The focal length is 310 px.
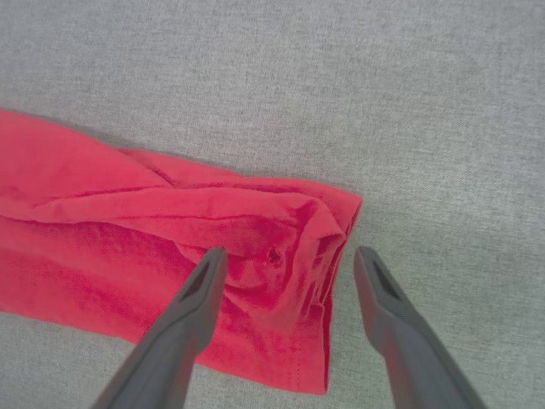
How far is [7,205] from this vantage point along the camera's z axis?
171 mm

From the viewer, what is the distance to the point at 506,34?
157mm

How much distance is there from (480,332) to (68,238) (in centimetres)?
21.8

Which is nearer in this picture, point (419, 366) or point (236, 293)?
point (419, 366)

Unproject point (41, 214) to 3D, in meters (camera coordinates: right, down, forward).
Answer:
(-0.122, 0.005, 0.166)

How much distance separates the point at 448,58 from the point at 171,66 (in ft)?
0.515

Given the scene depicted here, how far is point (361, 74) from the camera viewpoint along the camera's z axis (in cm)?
16.7

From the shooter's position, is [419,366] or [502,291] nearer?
[419,366]

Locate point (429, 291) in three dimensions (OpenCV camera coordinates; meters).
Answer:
(0.077, 0.043, 0.150)

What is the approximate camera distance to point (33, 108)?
0.676ft

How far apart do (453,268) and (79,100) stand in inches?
9.38

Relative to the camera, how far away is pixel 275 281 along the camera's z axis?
5.60 inches

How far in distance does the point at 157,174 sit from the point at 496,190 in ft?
0.555

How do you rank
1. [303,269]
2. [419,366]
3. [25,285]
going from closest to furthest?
[419,366]
[303,269]
[25,285]

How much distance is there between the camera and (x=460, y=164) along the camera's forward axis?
0.498 feet

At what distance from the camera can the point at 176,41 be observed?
0.626 feet

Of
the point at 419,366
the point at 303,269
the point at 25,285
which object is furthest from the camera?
the point at 25,285

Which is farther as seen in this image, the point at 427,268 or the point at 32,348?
the point at 32,348

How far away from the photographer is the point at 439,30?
16.3 centimetres

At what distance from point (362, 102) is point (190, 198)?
102 millimetres

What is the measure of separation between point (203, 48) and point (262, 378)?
188mm

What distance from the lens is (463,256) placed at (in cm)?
14.8

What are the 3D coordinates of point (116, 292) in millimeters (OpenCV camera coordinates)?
(-85, 48, 172)
